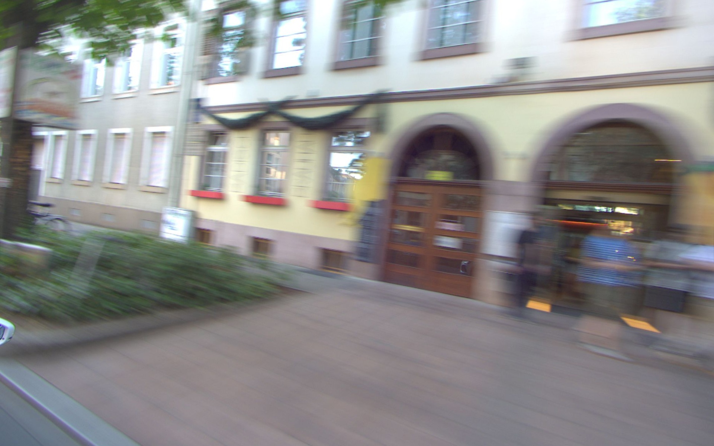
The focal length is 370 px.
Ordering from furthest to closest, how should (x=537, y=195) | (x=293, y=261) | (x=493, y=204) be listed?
(x=293, y=261) → (x=537, y=195) → (x=493, y=204)

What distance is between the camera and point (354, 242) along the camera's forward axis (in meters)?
9.06

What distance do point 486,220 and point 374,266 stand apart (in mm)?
2745

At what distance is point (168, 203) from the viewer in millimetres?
12673

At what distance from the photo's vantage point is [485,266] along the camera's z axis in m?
7.56

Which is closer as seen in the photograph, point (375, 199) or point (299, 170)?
point (375, 199)

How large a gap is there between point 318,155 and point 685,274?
7.69 metres

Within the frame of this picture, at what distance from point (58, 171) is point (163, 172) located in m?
8.12

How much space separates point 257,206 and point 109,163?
27.1 feet

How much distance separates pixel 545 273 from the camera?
28.0 ft

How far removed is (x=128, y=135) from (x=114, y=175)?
1.80 m

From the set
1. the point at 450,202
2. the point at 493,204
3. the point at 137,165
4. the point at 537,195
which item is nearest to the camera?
the point at 493,204

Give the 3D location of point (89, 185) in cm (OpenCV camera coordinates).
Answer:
(-1119, -189, 1522)

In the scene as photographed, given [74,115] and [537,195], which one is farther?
[537,195]

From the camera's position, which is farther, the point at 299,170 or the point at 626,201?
the point at 299,170

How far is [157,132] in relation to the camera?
13.2 m

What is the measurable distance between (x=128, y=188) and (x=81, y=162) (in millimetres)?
4206

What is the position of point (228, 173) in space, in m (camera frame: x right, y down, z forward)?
(-4.01, -1.76, 11.33)

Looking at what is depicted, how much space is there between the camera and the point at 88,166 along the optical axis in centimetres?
1568

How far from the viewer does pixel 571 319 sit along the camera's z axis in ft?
22.5

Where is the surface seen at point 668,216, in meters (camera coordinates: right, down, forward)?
(5.89, -0.30, 6.98)

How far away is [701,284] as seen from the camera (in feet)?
14.6

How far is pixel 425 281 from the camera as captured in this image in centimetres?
838
